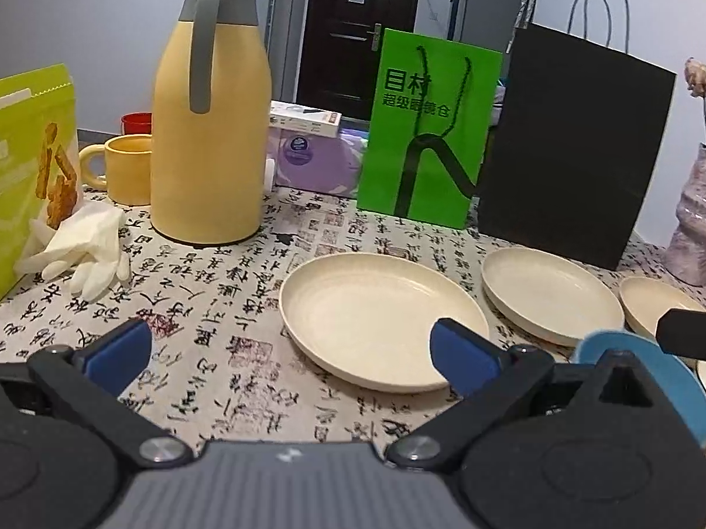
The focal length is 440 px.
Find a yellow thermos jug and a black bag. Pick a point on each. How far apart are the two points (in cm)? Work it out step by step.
Yellow thermos jug: pixel (213, 74), depth ≈ 44.1 cm
Black bag: pixel (568, 164), depth ≈ 56.5 cm
Gap across the image ≈ 50.7 cm
Depth gap = 56.5 - 44.1 = 12.4 cm
Total distance = √(gap across the image² + depth gap²) = √(50.7² + 12.4²) = 52.2 cm
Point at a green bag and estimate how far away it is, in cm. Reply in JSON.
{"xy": [435, 90], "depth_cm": 59.3}
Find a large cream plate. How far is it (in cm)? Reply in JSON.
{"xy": [539, 291], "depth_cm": 50.7}
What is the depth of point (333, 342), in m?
0.39
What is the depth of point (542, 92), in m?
0.55
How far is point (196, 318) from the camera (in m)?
0.40
